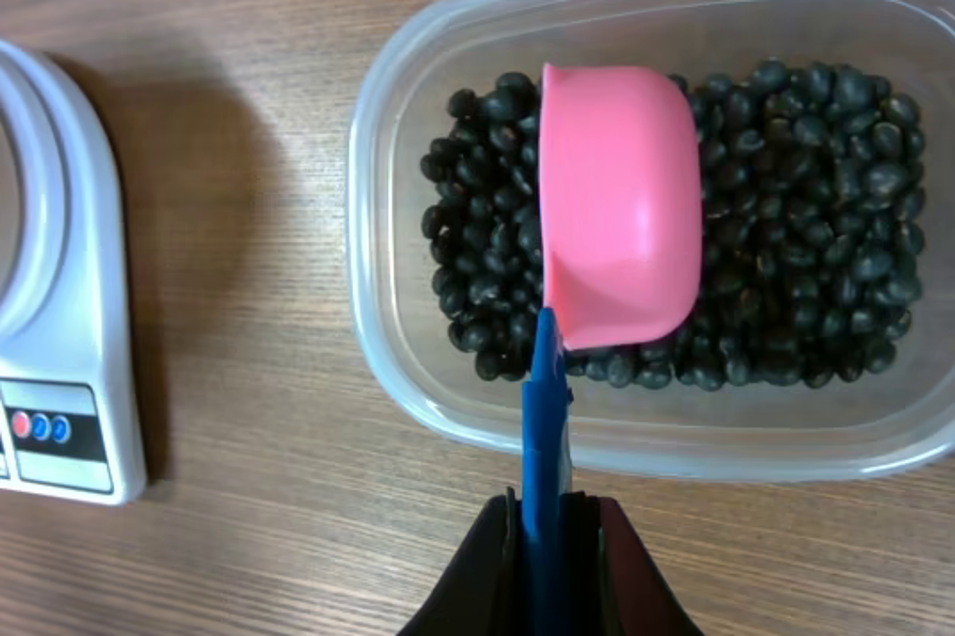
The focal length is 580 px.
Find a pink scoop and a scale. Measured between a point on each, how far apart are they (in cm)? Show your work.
Pink scoop: pixel (620, 184), depth ≈ 12.7 cm
Scale: pixel (66, 430), depth ≈ 27.1 cm
Gap in the image plane ≈ 26.0 cm
Depth gap = 27.1 - 12.7 = 14.4 cm
Distance = √(gap in the image plane² + depth gap²) = √(26.0² + 14.4²) = 29.7 cm
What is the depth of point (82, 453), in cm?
27.1
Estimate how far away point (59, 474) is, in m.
0.280
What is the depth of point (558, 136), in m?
0.129
